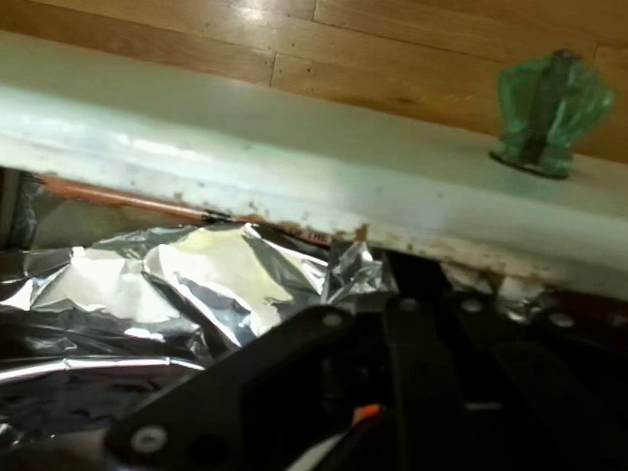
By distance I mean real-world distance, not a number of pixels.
1. how far apart the point at (453, 86) and the point at (354, 72)
151 mm
2. Tell me how far it is between the point at (444, 375) and the point at (497, 336).
24 mm
3. Quick one: depth of the point at (444, 375)?
96 mm
4. Depth of the point at (540, 394) from the viewer?
91 mm
5. For this image, determine the depth of the point at (517, 36).
800 mm
6. quick check: the point at (395, 35) or the point at (497, 336) closer to cam?
The point at (497, 336)
7. what is distance between the point at (395, 35) and the point at (517, 36)
178 mm
